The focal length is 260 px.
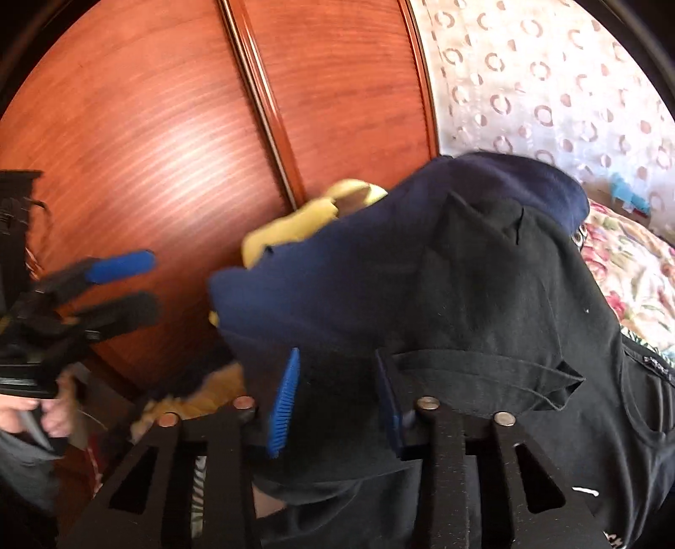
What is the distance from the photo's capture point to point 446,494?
0.131ft

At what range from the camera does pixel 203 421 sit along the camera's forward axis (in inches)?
2.52

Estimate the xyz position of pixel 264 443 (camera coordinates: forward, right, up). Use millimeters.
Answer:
(59, -17, -38)

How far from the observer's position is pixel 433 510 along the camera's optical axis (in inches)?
1.45

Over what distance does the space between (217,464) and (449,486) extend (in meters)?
0.051

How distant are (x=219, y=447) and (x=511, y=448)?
7.2 centimetres

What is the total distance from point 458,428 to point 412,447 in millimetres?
13

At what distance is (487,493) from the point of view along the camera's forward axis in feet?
0.148

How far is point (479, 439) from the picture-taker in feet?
0.189

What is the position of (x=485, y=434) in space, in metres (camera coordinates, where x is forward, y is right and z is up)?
(0.058, 0.042, -0.039)

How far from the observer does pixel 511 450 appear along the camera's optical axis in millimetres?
48

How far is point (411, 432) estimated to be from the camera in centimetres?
6.3

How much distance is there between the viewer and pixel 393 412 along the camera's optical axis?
70 millimetres

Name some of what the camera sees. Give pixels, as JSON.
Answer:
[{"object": "black T-shirt", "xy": [506, 304]}]
